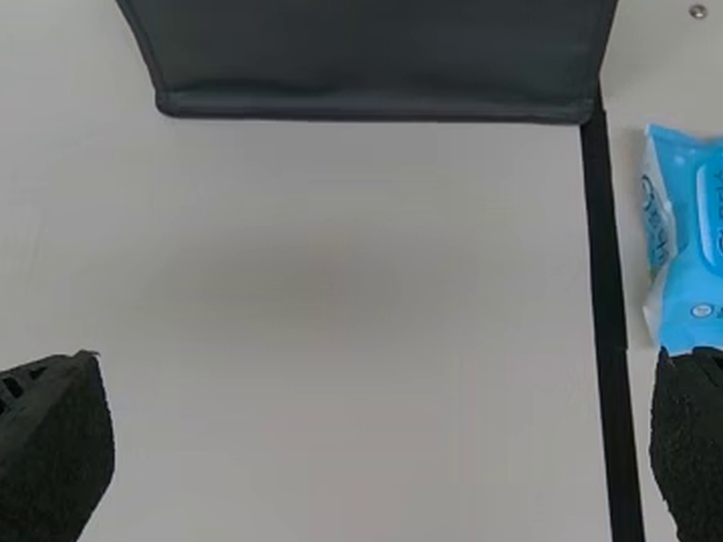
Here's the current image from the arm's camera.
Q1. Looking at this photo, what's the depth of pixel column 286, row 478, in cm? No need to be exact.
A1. 43

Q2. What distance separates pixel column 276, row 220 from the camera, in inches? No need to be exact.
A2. 20

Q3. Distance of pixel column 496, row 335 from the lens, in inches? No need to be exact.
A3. 18

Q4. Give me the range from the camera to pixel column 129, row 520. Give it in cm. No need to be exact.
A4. 43

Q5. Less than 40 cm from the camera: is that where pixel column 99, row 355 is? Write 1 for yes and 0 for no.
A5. 0

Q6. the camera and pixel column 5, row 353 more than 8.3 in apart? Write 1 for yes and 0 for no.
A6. 1

